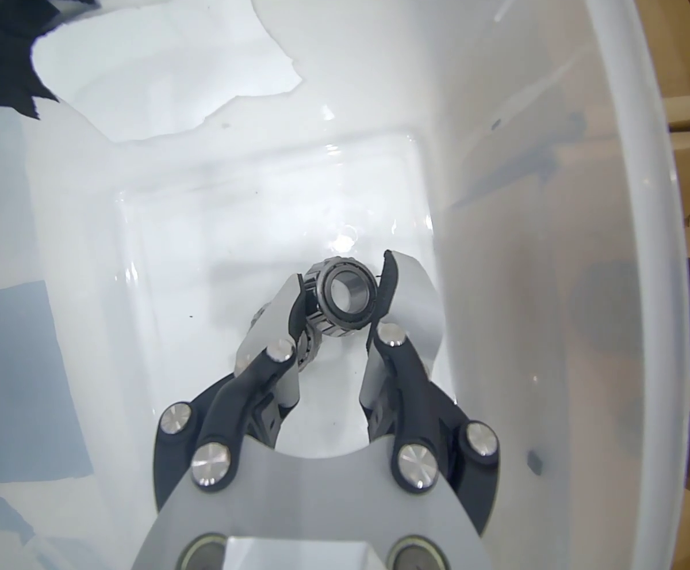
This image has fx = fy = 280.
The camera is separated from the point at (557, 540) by 95 millimeters.
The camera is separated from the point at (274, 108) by 106 millimeters.
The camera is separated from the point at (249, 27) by 67 millimeters.
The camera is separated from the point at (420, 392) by 73 millimeters.
